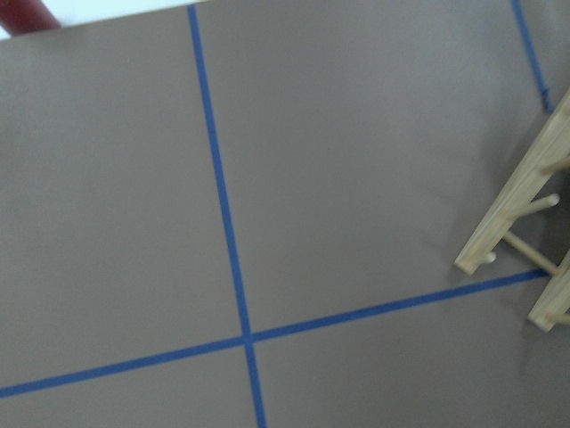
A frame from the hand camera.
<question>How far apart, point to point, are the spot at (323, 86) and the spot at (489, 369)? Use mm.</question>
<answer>372 mm.</answer>
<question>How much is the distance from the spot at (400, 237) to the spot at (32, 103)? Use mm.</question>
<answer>457 mm.</answer>
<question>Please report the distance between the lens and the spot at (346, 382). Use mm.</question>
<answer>445 mm.</answer>
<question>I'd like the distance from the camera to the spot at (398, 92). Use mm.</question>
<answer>499 mm.</answer>
